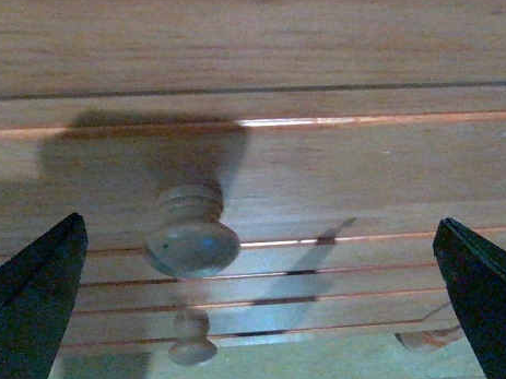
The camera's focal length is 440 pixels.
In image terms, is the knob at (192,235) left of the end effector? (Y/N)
Y.

